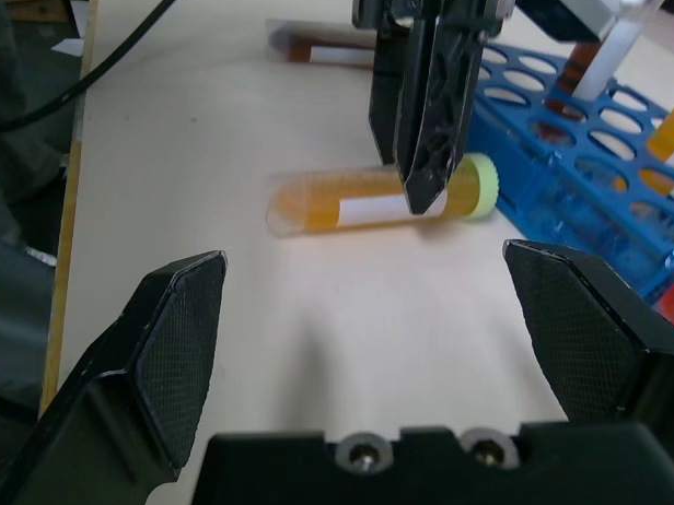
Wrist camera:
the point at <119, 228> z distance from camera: 19 centimetres
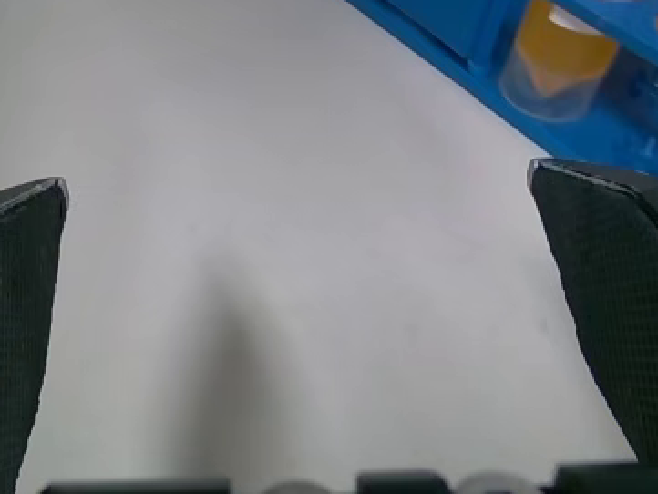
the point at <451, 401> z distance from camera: 16 centimetres
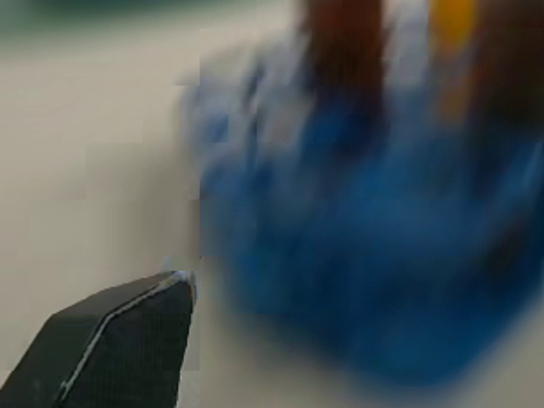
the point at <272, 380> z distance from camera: 18 centimetres
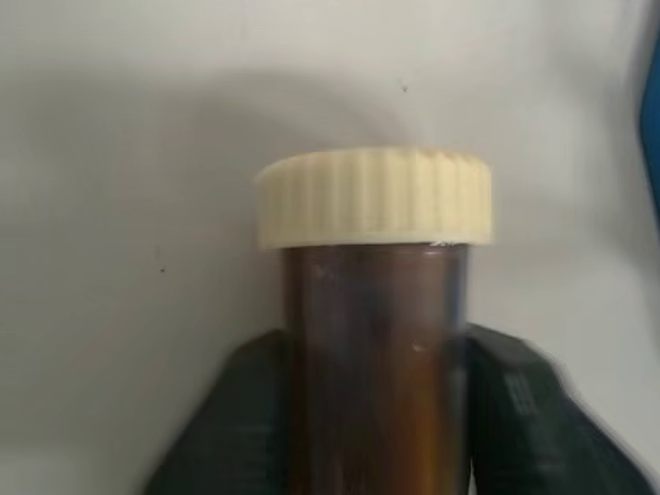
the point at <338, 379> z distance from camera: 8 centimetres
